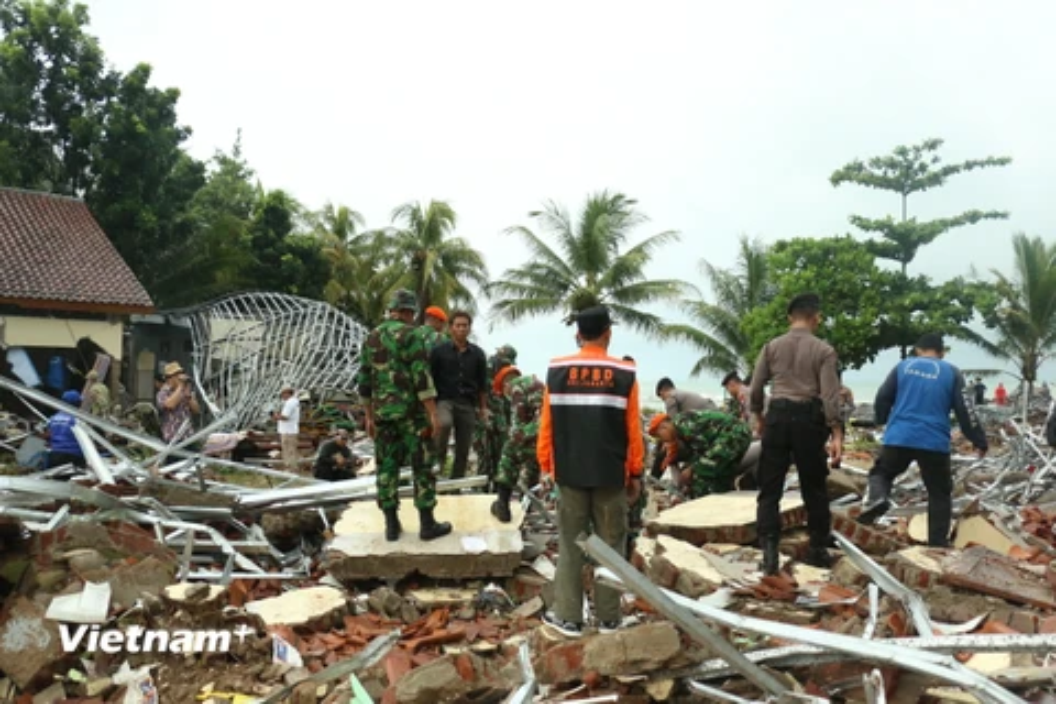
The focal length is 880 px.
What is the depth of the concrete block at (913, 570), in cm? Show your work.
Opposite edges: (887, 567), (941, 567)
Real size ≈ 30.1 cm
Apparent size = 941 - 887 = 54 px
Distance from the camera = focal length × real size / apparent size = 880 × 30.1 / 54 = 490.5 cm
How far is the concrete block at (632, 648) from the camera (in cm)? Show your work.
Opposite edges: (582, 661), (681, 640)
Real size ≈ 40.0 cm
Apparent size = √((681 - 582)² + (661 - 640)²) = 101 px
Distance from the camera = focal length × real size / apparent size = 880 × 40.0 / 101 = 348.5 cm
